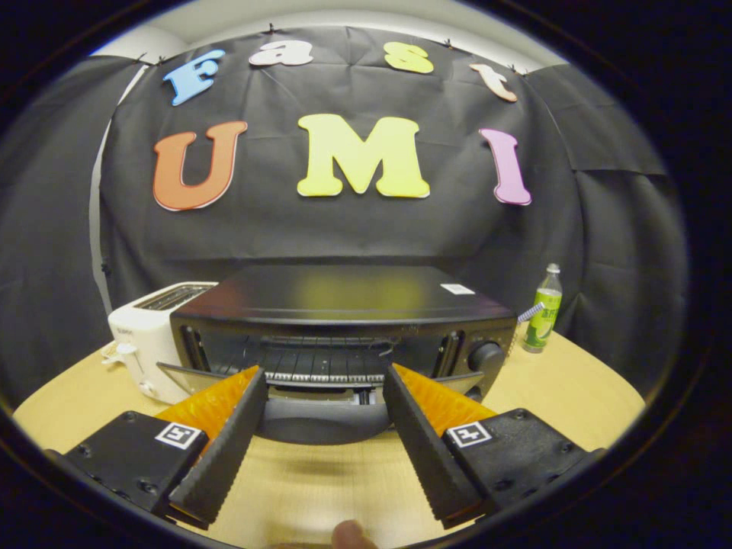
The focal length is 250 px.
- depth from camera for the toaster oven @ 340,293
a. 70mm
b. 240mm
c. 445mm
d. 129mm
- b
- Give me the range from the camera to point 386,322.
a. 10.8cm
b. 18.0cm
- b
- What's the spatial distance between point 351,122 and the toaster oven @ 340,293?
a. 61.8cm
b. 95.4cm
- a
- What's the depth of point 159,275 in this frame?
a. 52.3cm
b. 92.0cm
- a
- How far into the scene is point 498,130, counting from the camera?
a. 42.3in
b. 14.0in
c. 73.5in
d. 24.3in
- d
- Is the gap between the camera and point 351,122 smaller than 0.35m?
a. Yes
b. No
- b
